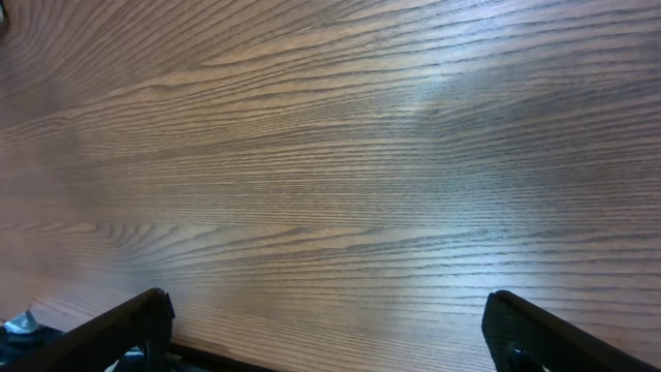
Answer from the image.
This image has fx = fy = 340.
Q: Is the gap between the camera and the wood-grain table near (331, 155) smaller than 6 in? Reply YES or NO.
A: NO
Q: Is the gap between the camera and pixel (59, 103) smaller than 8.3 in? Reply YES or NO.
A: NO
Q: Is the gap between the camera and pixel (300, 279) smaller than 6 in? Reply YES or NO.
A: NO
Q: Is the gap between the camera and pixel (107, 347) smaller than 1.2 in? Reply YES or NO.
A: NO
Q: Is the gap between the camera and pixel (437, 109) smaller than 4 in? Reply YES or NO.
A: NO
